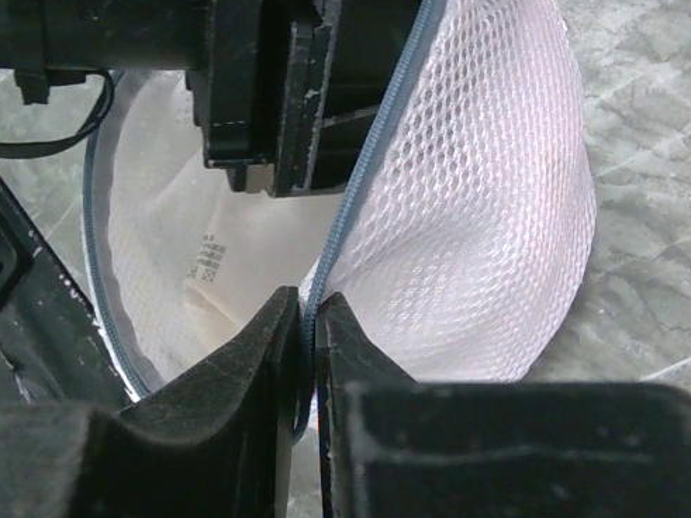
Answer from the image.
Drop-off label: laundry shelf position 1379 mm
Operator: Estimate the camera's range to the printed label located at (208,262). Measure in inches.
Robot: Around 8.0 inches
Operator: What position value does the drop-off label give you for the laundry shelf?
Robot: The label gives the laundry shelf position as 1379 mm.
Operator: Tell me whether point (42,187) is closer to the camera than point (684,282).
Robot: No
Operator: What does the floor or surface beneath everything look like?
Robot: Grey, marble-patterned surface
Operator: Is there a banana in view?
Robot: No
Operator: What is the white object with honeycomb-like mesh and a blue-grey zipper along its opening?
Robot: A mesh laundry bag
